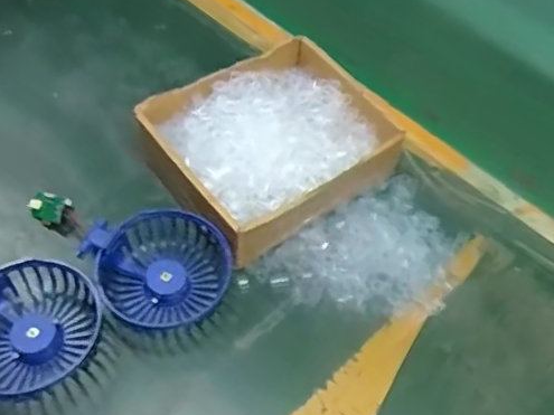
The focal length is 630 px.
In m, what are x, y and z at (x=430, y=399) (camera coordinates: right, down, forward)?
(0.103, 0.129, 0.418)

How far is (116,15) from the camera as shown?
1.934ft

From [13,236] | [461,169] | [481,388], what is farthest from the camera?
[461,169]

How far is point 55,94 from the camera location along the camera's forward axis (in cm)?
55.5

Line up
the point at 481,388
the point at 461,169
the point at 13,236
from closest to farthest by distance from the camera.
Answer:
the point at 481,388
the point at 13,236
the point at 461,169

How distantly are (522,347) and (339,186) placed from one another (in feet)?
0.566

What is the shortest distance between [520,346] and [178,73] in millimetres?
357

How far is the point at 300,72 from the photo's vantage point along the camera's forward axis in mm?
527

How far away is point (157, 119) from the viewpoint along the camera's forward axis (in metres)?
0.479

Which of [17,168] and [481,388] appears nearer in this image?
[481,388]

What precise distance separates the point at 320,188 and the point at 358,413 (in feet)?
0.511

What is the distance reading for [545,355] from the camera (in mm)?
434

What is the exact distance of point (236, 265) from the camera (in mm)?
456

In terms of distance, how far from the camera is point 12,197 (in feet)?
1.596

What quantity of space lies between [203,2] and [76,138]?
0.626ft

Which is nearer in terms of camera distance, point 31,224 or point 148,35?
point 31,224

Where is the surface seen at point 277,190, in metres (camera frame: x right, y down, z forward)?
(0.000, -0.012, 0.446)

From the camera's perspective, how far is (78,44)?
1.907 ft

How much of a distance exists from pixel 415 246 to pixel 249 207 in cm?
13.1

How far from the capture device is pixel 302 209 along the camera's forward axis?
1.514ft

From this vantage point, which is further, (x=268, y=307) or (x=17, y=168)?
(x=17, y=168)

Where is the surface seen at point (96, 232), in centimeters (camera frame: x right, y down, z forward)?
(-12.6, 1.7, 44.3)

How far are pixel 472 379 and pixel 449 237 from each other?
0.111 m
